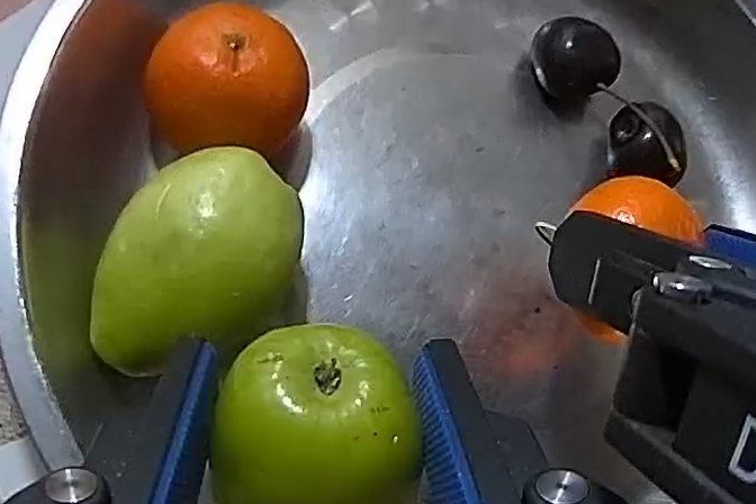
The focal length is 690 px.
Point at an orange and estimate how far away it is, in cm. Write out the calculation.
Location: (228, 74)
Edge pixels: (144, 77), (308, 81)
Span in pixels = sqrt((308 - 144)**2 + (81 - 77)**2) = 164 px
Physical span ~ 3.9 cm
Distance = focal length * physical span / span in pixels = 690 * 3.9 / 164 = 16.4 cm
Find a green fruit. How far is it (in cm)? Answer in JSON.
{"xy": [316, 424], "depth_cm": 9.6}
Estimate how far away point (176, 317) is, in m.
0.13
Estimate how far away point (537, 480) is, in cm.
7.5
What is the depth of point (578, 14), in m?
0.21
